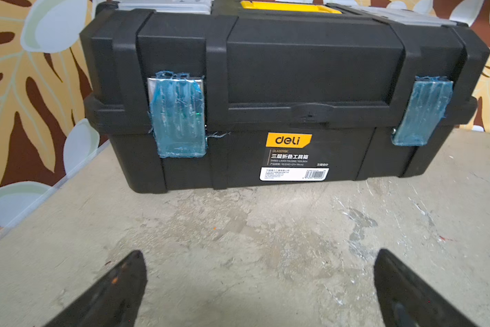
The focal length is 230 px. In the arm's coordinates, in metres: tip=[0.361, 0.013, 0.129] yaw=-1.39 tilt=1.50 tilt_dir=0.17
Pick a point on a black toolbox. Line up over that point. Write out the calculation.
Black toolbox: at (311, 77)
Where the gripper would land: below the picture
Offset right in the picture ≈ 0.046 m
Offset up in the picture ≈ 0.155 m
Picture right, in the arm's axes = (cos(yaw), sin(yaw)) = (cos(-1.39), sin(-1.39)) = (0.180, -0.984)
Picture up, in the arm's axes = (-sin(yaw), cos(yaw)) = (0.984, 0.180)
Move = offset right × picture right + offset up × picture up = 0.046 × (0.180, -0.984) + 0.155 × (0.984, 0.180) = (0.161, -0.017) m
Target = tip + move = (0.361, 0.013) + (0.161, -0.017) = (0.522, -0.004) m
Distance to move = √(0.161² + (-0.017)²) = 0.162 m
Lined up to begin with (within 0.02 m)? 0.162 ≥ 0.02, so no
